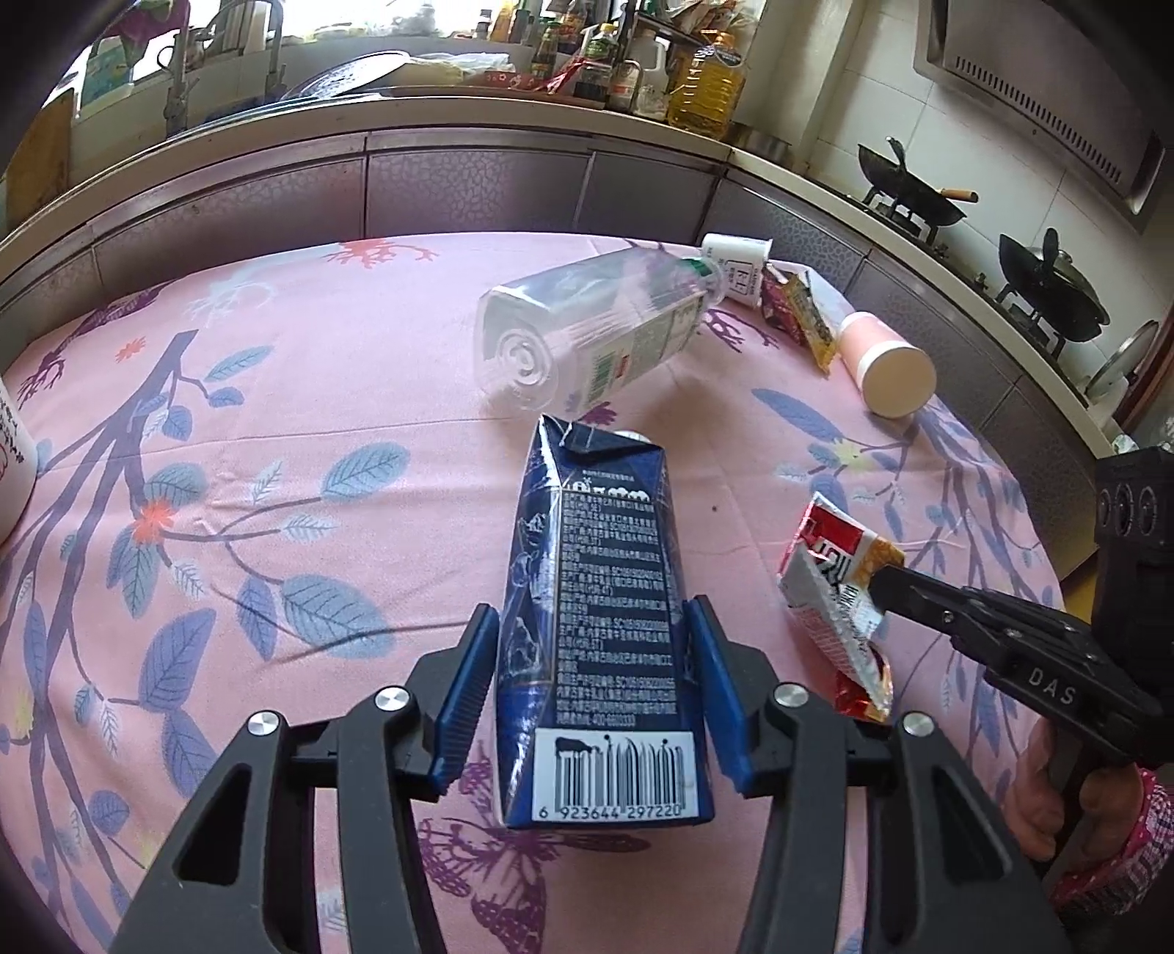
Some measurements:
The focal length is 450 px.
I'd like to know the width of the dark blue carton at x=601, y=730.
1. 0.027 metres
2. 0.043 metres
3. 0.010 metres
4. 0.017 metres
2.
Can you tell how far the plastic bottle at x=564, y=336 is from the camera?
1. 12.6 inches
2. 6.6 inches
2.
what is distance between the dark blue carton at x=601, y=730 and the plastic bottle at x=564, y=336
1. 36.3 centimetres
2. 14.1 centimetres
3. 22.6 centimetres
2.
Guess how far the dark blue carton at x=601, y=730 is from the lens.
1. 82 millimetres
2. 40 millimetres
1.
